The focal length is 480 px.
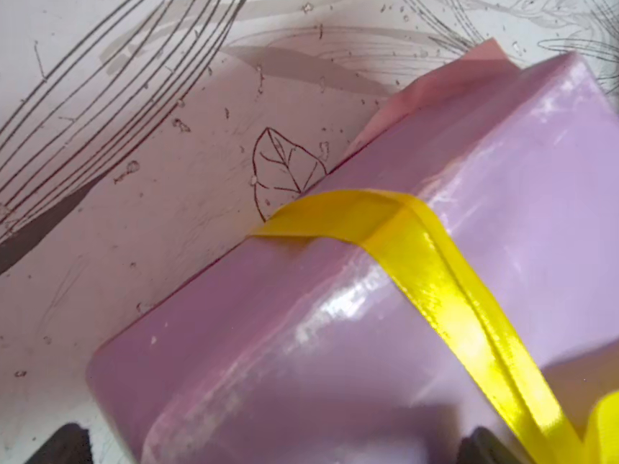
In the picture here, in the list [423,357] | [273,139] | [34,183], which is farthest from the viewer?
[273,139]

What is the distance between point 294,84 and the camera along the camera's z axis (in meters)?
0.174

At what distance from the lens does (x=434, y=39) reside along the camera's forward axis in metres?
0.198

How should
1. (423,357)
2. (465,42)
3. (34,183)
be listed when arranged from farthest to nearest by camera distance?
(465,42), (34,183), (423,357)

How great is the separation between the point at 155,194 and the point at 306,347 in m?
0.088

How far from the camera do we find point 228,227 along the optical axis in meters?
0.164

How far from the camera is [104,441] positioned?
147mm

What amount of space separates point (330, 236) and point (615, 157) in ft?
0.242

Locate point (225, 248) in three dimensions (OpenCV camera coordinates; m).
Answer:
(-0.029, 0.005, 0.163)

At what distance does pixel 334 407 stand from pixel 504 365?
36 millimetres

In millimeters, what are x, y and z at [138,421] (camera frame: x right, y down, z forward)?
(-29, 30, 84)

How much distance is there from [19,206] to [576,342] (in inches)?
5.94

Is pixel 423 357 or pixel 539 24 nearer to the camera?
pixel 423 357

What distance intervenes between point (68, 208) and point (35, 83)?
3.8cm

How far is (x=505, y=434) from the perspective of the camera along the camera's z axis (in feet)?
0.342

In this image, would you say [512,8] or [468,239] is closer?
[468,239]

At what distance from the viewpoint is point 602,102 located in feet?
0.394

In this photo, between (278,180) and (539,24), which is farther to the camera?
(539,24)

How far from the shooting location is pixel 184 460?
80 mm

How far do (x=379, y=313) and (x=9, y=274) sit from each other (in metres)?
0.110

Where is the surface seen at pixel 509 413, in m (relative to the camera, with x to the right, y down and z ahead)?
(0.039, 0.033, 0.103)

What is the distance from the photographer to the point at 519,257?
0.356 feet

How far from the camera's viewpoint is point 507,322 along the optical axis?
0.336ft
